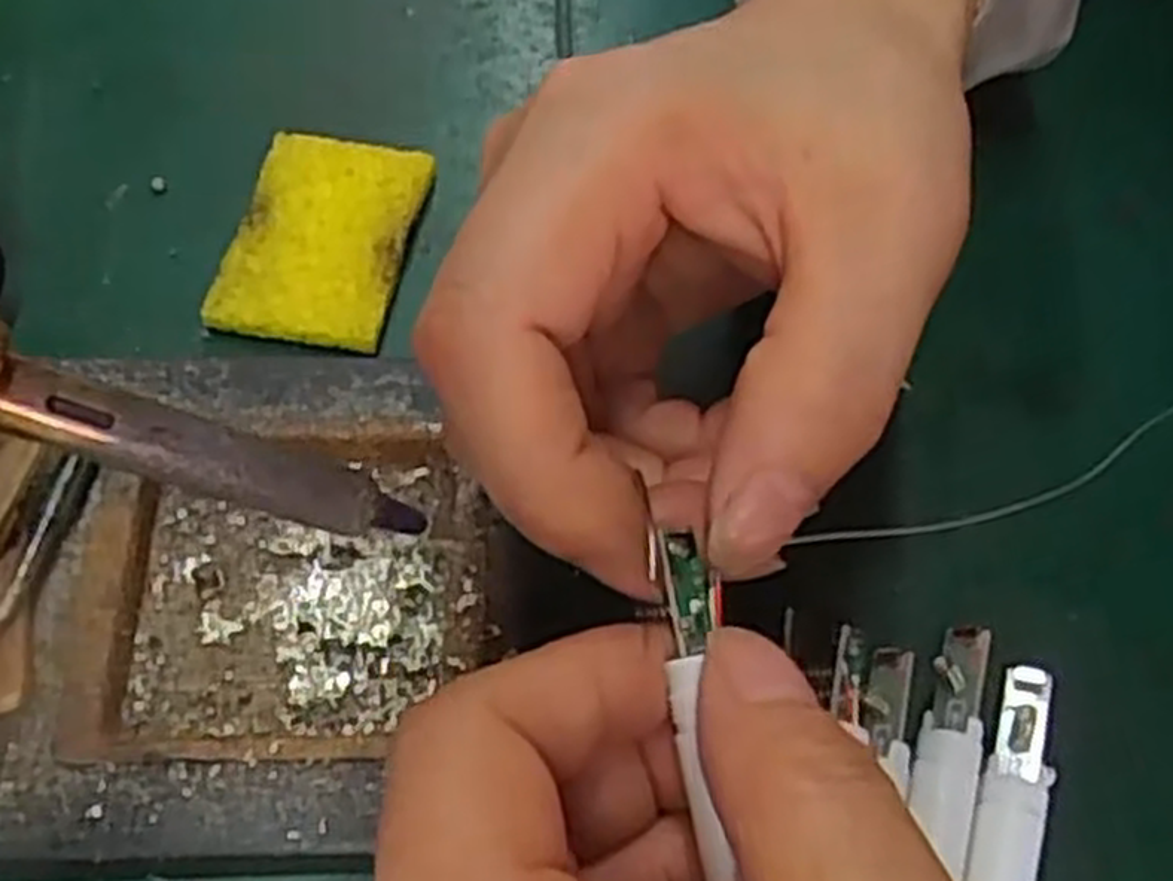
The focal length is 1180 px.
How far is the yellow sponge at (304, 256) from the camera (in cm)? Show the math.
Endpoints: (352, 141), (285, 341)
Actual span ≈ 4.9 cm
Span in the image = √((352 - 285)² + (341 - 141)²) = 211 px
Depth = focal length · actual span / span in the image = 1180 · 4.9 / 211 = 27.4 cm
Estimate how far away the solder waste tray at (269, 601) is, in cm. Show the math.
Endpoints: (70, 615), (485, 615)
Actual span ≈ 8.0 cm
Span in the image = 485 - 70 = 415 px
Depth = focal length · actual span / span in the image = 1180 · 8.0 / 415 = 22.7 cm
